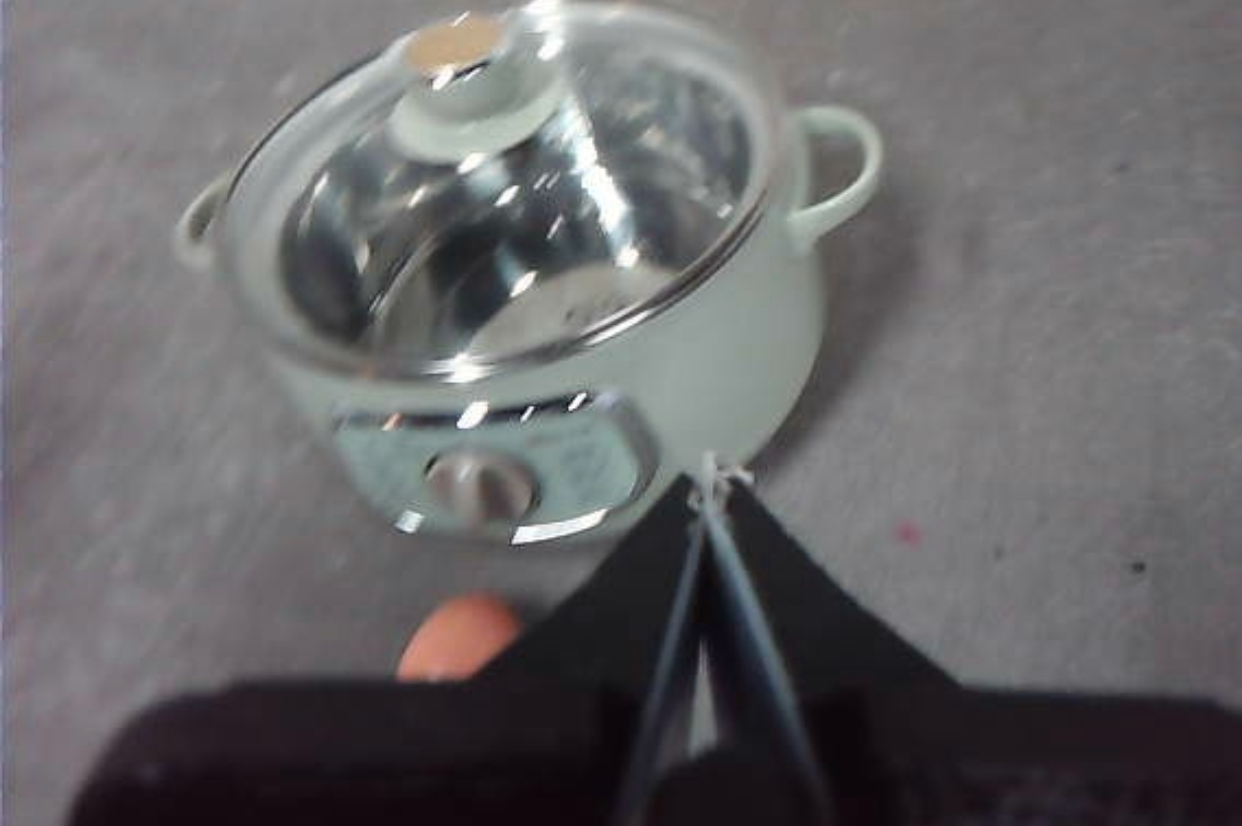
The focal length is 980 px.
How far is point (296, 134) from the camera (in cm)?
45.3
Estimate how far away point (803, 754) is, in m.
0.074
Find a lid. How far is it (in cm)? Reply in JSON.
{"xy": [517, 182], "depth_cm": 49.8}
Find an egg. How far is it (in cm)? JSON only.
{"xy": [473, 626], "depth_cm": 37.9}
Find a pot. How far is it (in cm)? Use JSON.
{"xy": [517, 258], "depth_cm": 52.1}
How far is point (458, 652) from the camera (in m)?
0.370
